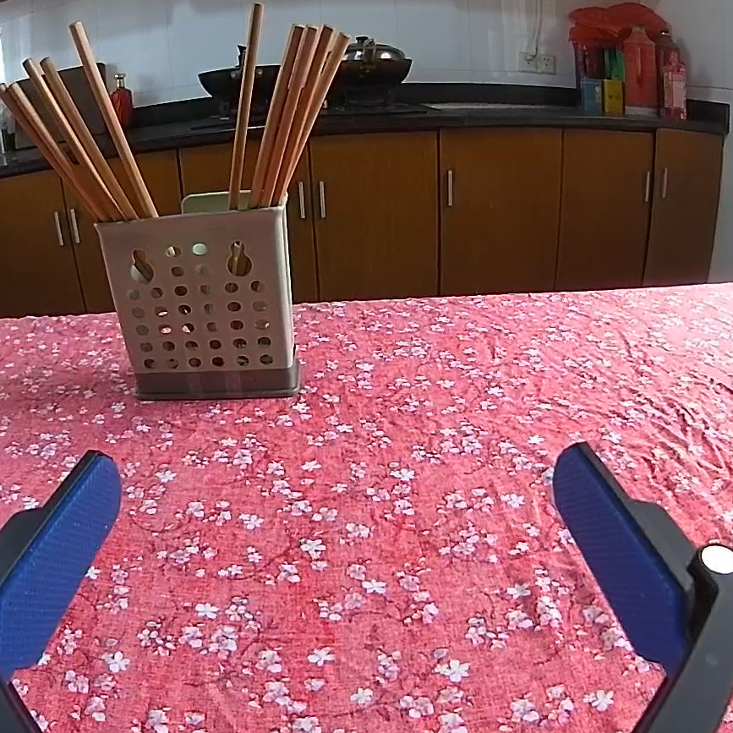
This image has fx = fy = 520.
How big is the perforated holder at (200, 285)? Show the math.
True size ≈ 15.5 cm
Opposite edges: (188, 196), (207, 397)
Apparent size = √((207 - 188)² + (397 - 196)²) = 202 px
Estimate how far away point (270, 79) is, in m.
1.538
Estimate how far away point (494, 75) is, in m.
1.943
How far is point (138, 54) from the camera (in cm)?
179.4
